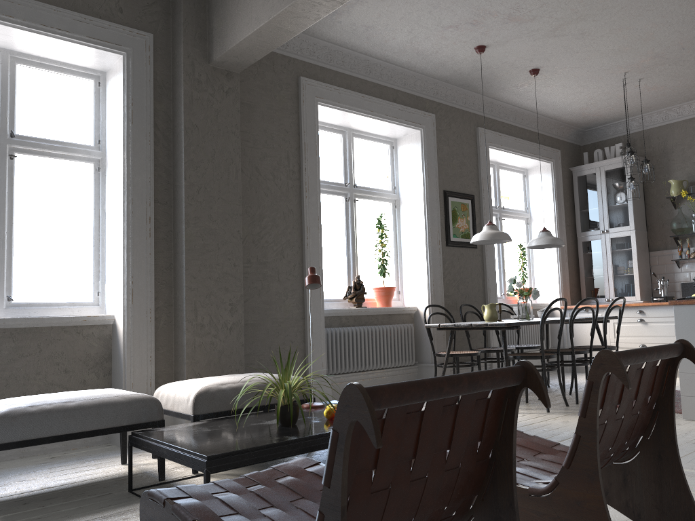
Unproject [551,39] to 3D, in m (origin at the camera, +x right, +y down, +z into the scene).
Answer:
(1.64, -2.04, 5.54)

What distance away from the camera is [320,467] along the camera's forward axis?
6.01ft

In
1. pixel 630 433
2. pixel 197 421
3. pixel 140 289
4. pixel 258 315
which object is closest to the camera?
pixel 630 433

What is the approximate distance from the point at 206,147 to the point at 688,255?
5.93 m

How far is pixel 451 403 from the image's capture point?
1243 millimetres

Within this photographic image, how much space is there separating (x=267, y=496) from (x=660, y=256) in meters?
7.31

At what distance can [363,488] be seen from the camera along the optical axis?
1121 mm

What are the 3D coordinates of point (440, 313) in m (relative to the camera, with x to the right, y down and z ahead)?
(0.67, 0.53, 6.01)

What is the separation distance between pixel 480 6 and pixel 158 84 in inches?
103

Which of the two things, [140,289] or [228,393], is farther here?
[140,289]

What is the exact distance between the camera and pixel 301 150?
5.31 meters

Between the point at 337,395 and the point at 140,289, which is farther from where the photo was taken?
the point at 337,395

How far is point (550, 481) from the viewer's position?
69.1 inches

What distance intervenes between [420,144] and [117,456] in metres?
4.15

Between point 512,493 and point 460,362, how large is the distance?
466 centimetres

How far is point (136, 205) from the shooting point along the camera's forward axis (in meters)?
4.28

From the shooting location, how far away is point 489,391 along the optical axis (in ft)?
4.32

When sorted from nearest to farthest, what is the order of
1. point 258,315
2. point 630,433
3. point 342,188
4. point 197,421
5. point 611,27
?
point 630,433
point 197,421
point 258,315
point 611,27
point 342,188

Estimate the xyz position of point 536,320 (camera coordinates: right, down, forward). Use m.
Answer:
(1.46, 0.54, 5.38)

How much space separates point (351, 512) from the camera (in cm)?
111

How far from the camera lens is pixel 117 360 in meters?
4.21

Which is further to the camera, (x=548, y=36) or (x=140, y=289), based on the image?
(x=548, y=36)

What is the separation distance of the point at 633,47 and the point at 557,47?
0.76 metres
